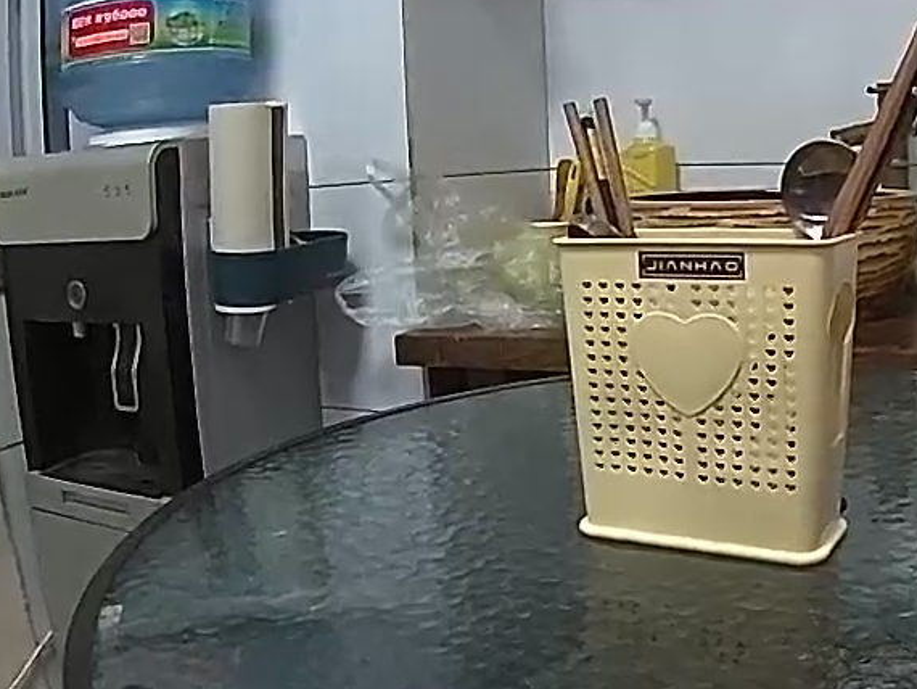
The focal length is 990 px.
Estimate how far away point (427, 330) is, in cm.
117.9
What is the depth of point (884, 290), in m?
1.089
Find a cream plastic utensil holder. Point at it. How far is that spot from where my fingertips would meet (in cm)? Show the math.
Where the fingertips would meet: at (583, 677), depth ≈ 12.9 cm
Cream plastic utensil holder: at (705, 342), depth ≈ 46.3 cm
Forward = object depth − fingertip depth = 46.3 − 12.9 = 33.4 cm
Right of the fingertips ≈ 6.0 cm
Down from the fingertips ≈ -6.6 cm
Total distance = √(forward² + right² + down²) = √(33.4² + 6.0² + (-6.6)²) = 34.6 cm
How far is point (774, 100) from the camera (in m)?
1.392
